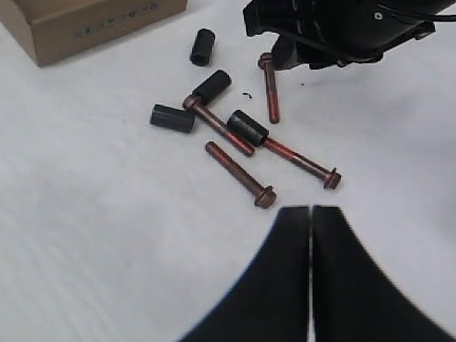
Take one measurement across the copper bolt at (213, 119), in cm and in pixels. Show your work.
Actual size ≈ 7.2 cm
Edge pixels: (185, 98), (253, 150)
Size in the image = √((253 − 185)² + (150 − 98)²) = 86 px
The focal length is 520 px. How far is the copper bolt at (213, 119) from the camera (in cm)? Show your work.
Distance = focal length × actual size ÷ size in the image = 520 × 7.2 ÷ 86 = 43.5 cm
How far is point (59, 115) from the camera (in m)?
0.416
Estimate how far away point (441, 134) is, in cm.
51.0
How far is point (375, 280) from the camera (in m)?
0.084
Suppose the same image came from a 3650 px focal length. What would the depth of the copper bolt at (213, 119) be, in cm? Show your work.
Distance = focal length × actual size ÷ size in the image = 3650 × 7.2 ÷ 86 = 305.6 cm
